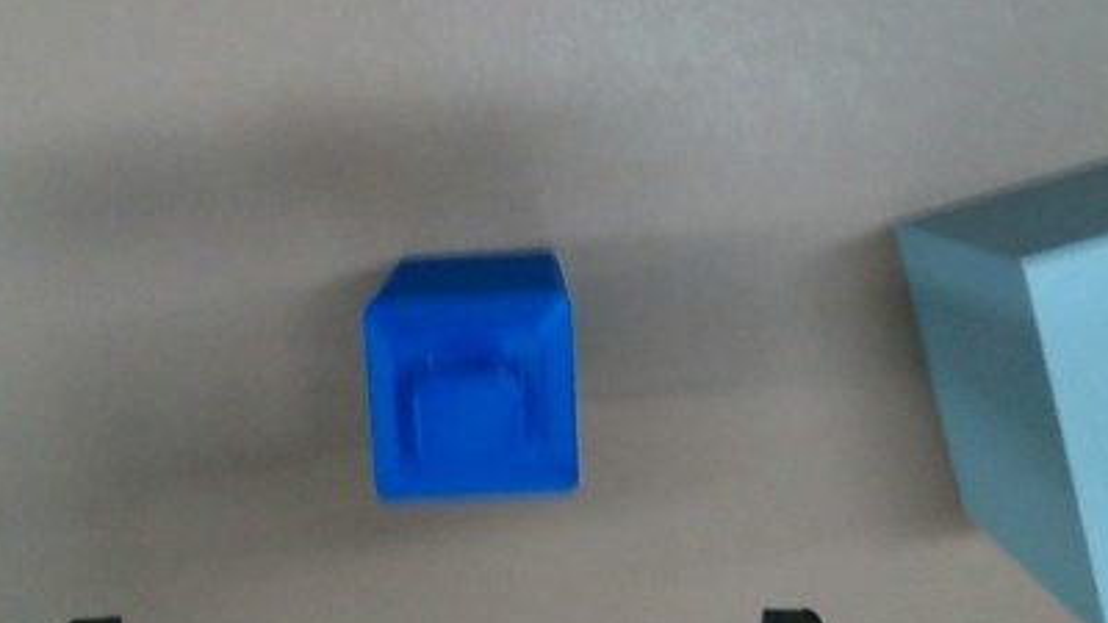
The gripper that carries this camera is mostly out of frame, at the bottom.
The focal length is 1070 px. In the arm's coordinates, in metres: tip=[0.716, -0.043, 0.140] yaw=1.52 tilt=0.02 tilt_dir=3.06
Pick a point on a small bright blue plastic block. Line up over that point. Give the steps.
Small bright blue plastic block: at (475, 380)
Going straight down, the gripper lands at: (475, 469)
Error right in the image ≈ 0.000 m
Error up in the image ≈ 0.019 m
Image right, in the arm's axes = (cos(yaw), sin(yaw)) = (cos(1.52), sin(1.52)) = (0.051, 0.999)
Image up, in the arm's axes = (-sin(yaw), cos(yaw)) = (-0.999, 0.051)
Move = error right × image right + error up × image up = 0.000 × (0.051, 0.999) + 0.019 × (-0.999, 0.051) = (-0.019, 0.001) m
New position = tip + move = (0.716, -0.043) + (-0.019, 0.001) = (0.697, -0.042) m
Length of the move = √((-0.019)² + 0.001²) = 0.019 m
Lined up to begin with (within 0.02 m)? 0.019 < 0.02, so yes
